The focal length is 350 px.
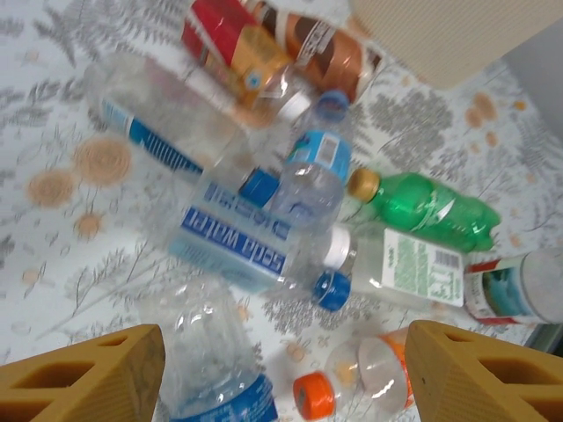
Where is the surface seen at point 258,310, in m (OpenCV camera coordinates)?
(-0.016, 0.082, 0.285)

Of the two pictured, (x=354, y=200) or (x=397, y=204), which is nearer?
(x=397, y=204)

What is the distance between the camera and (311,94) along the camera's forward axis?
37.7 cm

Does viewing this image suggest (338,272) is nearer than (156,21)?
Yes

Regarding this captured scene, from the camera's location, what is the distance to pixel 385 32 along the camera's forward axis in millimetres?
430

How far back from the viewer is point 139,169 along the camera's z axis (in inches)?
11.16

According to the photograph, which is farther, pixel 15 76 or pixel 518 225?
pixel 518 225

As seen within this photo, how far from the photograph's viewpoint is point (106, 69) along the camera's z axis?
0.857ft

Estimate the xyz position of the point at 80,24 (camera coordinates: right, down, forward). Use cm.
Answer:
(-17.4, -16.5, 30.1)

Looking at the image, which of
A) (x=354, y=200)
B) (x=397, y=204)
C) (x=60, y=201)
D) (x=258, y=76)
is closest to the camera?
(x=60, y=201)

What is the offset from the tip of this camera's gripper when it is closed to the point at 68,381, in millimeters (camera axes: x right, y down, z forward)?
(-46, 1, -21)

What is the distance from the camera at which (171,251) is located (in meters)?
0.255

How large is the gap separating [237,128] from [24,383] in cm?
23.4

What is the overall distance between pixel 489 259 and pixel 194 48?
39.9 centimetres

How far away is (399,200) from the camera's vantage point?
0.318m

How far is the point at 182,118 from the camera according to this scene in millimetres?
259

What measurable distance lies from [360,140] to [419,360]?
32.9cm

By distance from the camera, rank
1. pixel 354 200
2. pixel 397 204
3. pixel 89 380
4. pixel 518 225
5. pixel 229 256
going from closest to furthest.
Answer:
pixel 89 380, pixel 229 256, pixel 397 204, pixel 354 200, pixel 518 225

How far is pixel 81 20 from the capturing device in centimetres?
30.3

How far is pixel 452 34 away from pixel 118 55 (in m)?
0.356

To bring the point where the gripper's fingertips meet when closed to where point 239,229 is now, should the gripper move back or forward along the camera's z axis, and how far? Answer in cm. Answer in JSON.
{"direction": "forward", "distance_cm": 14.6}

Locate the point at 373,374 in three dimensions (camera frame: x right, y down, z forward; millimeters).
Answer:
(78, 133, 280)

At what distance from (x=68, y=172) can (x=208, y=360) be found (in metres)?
0.176

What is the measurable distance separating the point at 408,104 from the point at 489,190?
15.6 centimetres

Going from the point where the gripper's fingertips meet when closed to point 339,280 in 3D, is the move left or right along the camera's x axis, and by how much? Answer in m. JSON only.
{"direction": "right", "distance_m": 0.047}

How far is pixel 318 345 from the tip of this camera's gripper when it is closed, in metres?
0.220

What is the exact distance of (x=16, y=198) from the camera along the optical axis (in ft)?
0.800
